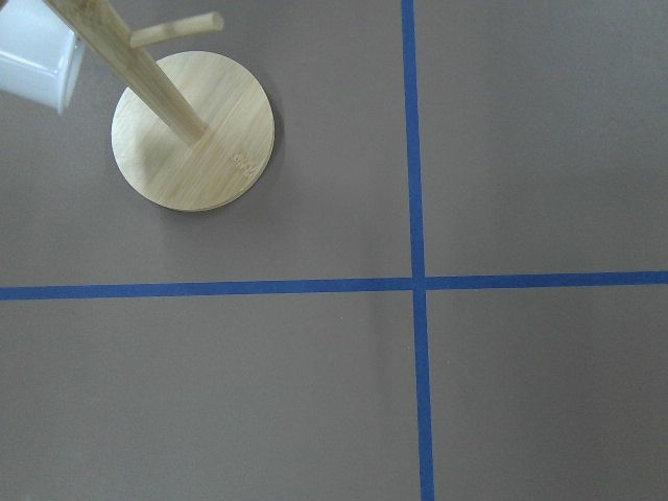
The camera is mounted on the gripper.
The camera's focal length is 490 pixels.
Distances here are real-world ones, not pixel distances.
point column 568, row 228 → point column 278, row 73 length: 26 centimetres
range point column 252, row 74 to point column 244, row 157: 7 centimetres
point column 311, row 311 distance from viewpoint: 37 centimetres
